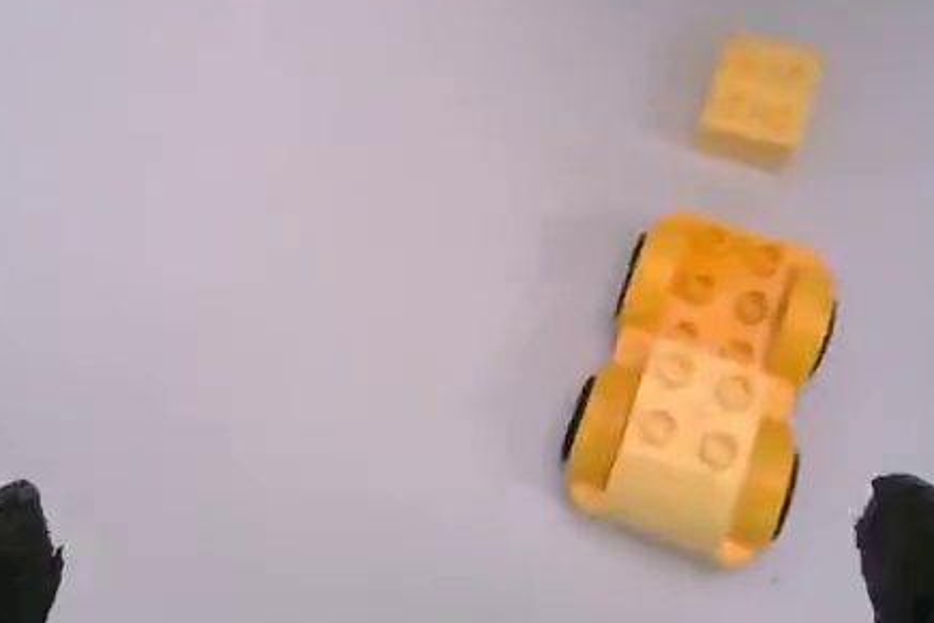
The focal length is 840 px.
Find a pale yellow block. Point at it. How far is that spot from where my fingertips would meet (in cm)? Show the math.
Where the fingertips would meet: at (459, 525), depth ≈ 9.5 cm
Pale yellow block: at (752, 123), depth ≈ 27.2 cm
Forward = object depth - fingertip depth = 27.2 - 9.5 = 17.7 cm
Right of the fingertips ≈ 9.6 cm
Down from the fingertips ≈ -6.7 cm
Total distance = √(forward² + right² + down²) = √(17.7² + 9.6² + (-6.7)²) = 21.2 cm
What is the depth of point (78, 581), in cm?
25.4
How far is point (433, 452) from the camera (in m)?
0.26
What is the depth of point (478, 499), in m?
0.25
